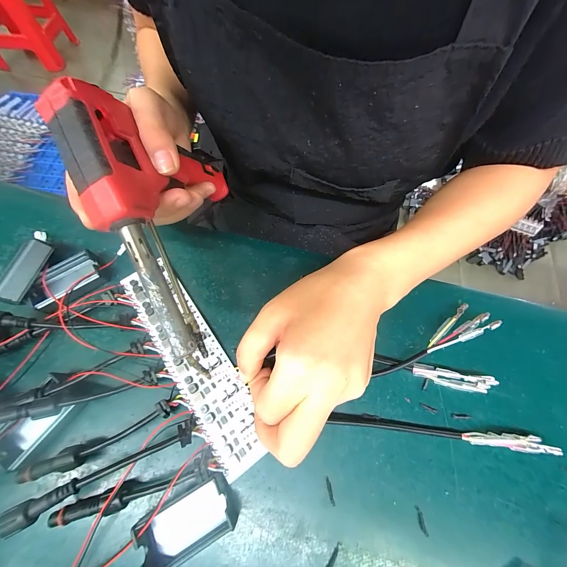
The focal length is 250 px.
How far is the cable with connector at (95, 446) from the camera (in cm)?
16.7
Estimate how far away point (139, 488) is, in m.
0.150
